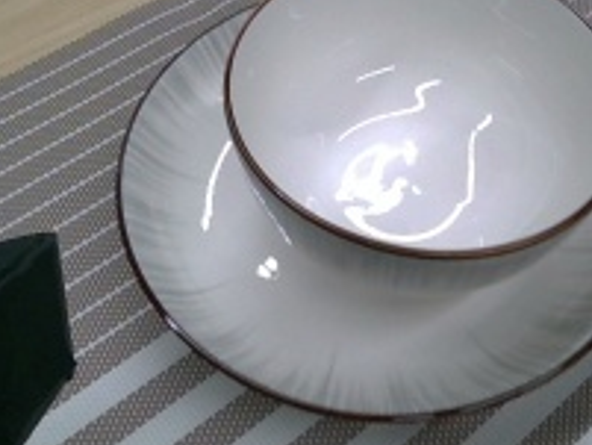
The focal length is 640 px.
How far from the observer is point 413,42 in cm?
19.8

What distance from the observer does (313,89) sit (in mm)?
193

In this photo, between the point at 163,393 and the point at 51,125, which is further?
the point at 51,125

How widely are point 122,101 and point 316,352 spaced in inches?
5.77

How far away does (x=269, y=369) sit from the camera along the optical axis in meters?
0.193

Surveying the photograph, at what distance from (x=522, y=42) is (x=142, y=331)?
0.158 meters

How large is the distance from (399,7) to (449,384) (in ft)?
0.386

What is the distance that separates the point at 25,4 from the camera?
0.320 m

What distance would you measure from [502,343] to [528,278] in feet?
0.099

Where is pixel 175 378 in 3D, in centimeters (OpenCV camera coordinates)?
(-4.0, 5.2, 21.6)

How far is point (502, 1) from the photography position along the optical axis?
0.650 feet

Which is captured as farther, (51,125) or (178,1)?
(178,1)

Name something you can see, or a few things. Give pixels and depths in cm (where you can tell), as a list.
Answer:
- white plate (187,237): 23.0 cm
- white bowl (422,104)

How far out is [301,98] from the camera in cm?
19.2

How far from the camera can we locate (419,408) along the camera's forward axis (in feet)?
0.581

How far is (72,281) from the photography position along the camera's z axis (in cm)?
23.8

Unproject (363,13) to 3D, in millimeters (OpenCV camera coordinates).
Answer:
(21, -66, 200)

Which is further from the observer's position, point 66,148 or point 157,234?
point 66,148
